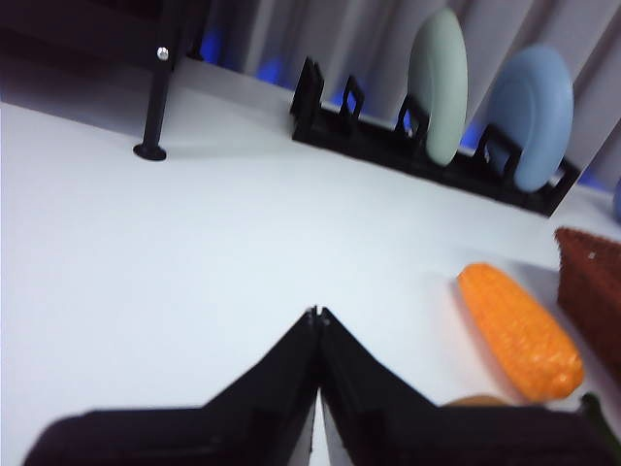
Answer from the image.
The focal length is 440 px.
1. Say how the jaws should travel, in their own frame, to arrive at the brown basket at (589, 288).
right 23.7 centimeters; down 10.9 centimeters; forward 23.1 centimeters
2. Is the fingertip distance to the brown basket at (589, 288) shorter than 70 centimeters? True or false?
true
